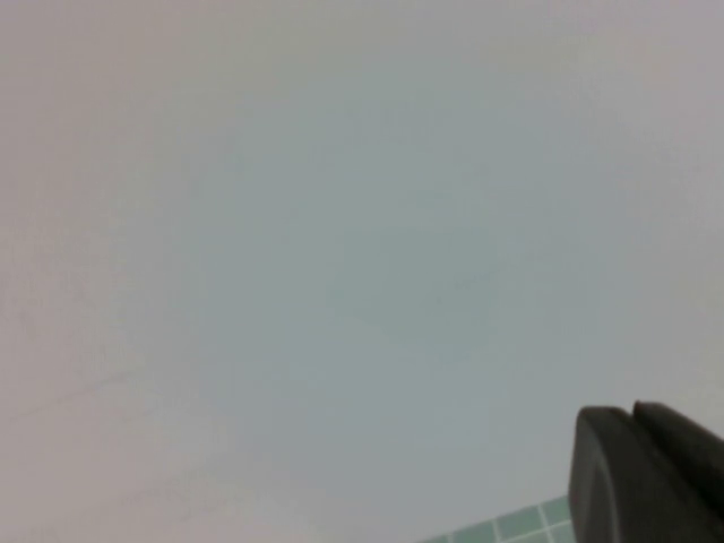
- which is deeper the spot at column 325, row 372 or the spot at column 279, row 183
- The spot at column 325, row 372.
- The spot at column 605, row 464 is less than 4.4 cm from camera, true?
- No.
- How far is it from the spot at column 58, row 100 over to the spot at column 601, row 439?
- 36.6 cm.
